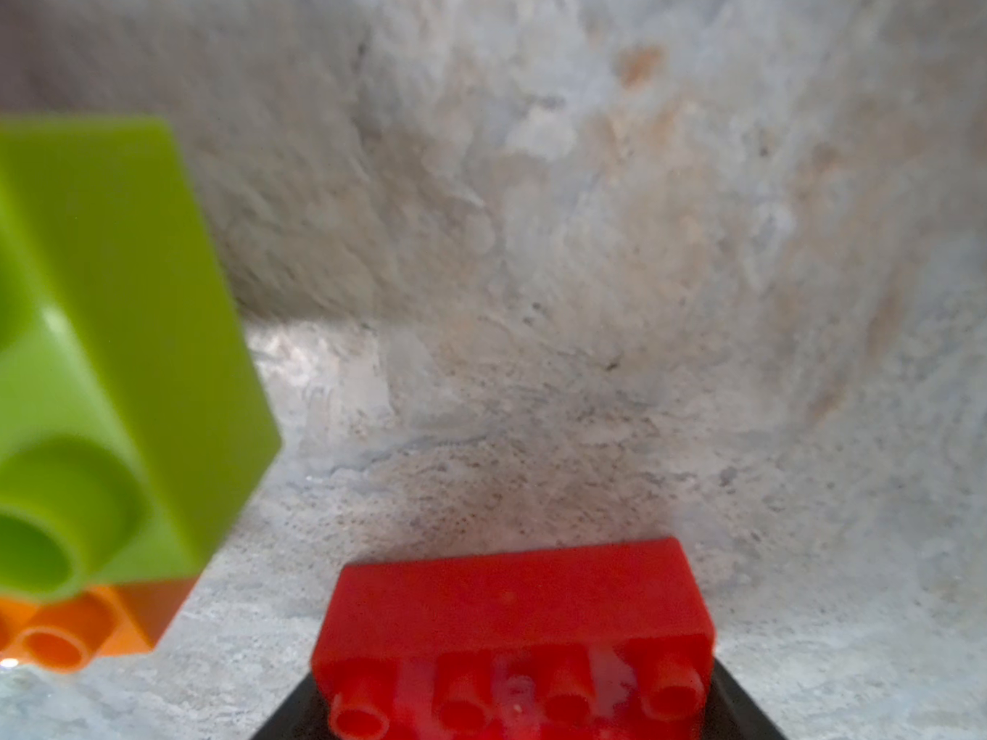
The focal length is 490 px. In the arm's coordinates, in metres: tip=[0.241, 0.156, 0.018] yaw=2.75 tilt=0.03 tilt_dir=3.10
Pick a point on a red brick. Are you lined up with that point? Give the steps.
Red brick: pixel (513, 599)
Where the gripper would land: (512, 676)
Error right in the picture ~ 0.000 m
Error up in the picture ~ 0.024 m
Picture right, in the arm's axes = (cos(yaw), sin(yaw)) = (cos(2.75), sin(2.75)) = (-0.924, 0.382)
Picture up, in the arm's axes = (-sin(yaw), cos(yaw)) = (-0.382, -0.924)
Move = error right * picture right + error up * picture up = 0.000 * (-0.924, 0.382) + 0.024 * (-0.382, -0.924) = (-0.009, -0.022) m
Goal = tip + move = (0.241, 0.156) + (-0.009, -0.022) = (0.232, 0.134) m
Length of the move = sqrt((-0.009)**2 + (-0.022)**2) = 0.024 m
Lined up (within 0.02 m)? 0.024 >= 0.02, so no
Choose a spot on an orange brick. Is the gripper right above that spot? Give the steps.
Orange brick: pixel (31, 634)
Where the gripper would land: (512, 676)
Error right in the picture ~ -0.067 m
Error up in the picture ~ 0.031 m
Picture right, in the arm's axes = (cos(yaw), sin(yaw)) = (cos(2.75), sin(2.75)) = (-0.924, 0.382)
Picture up, in the arm's axes = (-sin(yaw), cos(yaw)) = (-0.382, -0.924)
Move = error right * picture right + error up * picture up = -0.067 * (-0.924, 0.382) + 0.031 * (-0.382, -0.924) = (0.050, -0.054) m
Goal = tip + move = (0.241, 0.156) + (0.050, -0.054) = (0.291, 0.102) m
Length of the move = sqrt(0.050**2 + (-0.054)**2) = 0.074 m
Lined up (within 0.02 m)? 0.074 >= 0.02, so no
